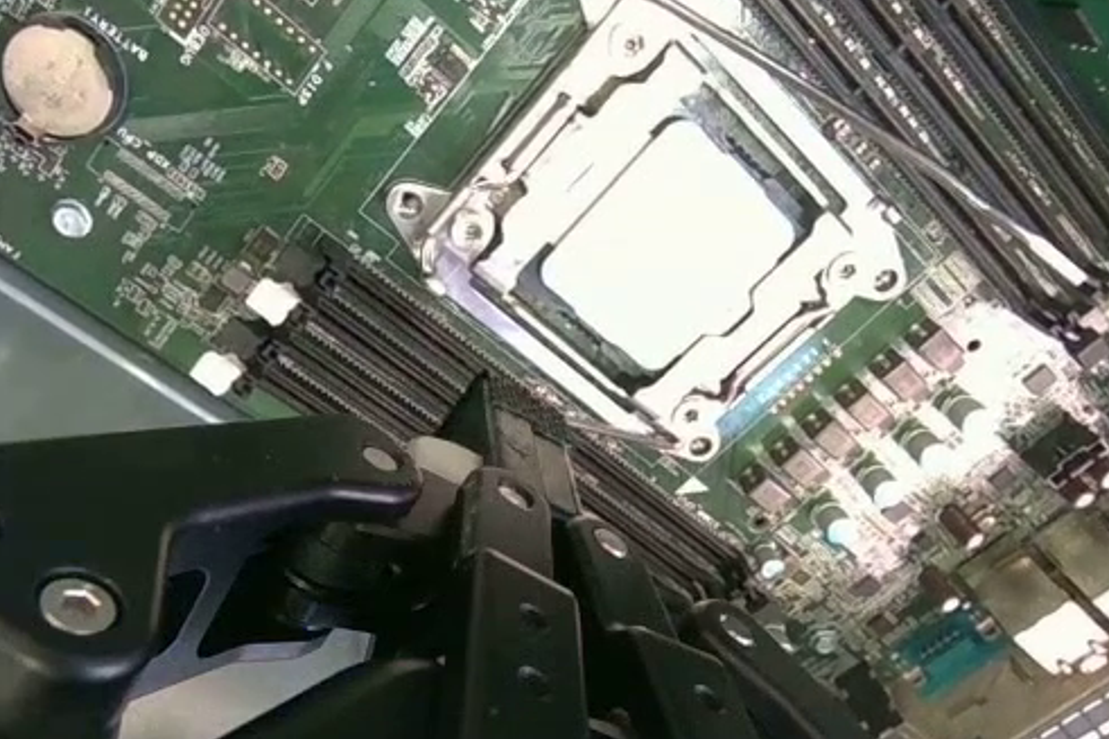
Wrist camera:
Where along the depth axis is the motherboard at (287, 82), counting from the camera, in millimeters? 175
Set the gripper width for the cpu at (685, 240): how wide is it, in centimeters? 4.4
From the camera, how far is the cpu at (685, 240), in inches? 7.4
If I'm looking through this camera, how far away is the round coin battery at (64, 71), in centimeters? 16.6
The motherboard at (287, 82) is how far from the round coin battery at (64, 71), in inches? 1.6
